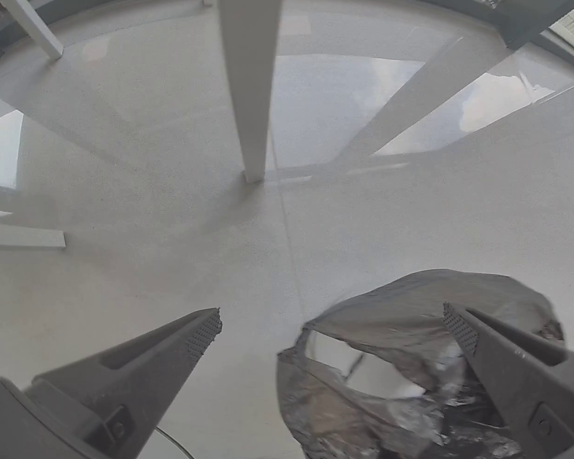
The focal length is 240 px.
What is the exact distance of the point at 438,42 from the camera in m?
0.385

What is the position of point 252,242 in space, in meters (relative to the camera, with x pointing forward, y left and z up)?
(0.342, 0.049, -0.019)

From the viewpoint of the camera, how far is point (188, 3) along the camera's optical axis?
12.82 inches

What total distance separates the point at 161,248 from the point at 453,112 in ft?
1.932

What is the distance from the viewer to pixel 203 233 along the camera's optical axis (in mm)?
335

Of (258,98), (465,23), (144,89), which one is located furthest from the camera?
(465,23)

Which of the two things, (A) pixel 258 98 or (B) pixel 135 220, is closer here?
(A) pixel 258 98

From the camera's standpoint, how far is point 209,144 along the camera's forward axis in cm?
33.6

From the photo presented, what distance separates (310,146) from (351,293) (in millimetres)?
234

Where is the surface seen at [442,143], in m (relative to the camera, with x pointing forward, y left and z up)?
(0.378, -0.297, 0.159)

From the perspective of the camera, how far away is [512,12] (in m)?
0.334

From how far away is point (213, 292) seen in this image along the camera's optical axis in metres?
0.336

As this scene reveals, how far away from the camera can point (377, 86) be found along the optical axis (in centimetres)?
36.5

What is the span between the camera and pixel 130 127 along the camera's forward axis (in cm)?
32.2

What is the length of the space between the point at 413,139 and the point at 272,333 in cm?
40.0

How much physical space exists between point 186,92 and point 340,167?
10.82 inches

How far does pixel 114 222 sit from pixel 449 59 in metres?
0.742

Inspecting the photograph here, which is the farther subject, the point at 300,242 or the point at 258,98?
the point at 300,242

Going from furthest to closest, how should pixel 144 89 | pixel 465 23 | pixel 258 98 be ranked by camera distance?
pixel 465 23 → pixel 144 89 → pixel 258 98

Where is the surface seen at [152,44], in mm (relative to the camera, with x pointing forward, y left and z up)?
(322, 252, 311)

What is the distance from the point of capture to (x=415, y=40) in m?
0.378

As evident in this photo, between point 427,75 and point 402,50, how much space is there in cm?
7.7
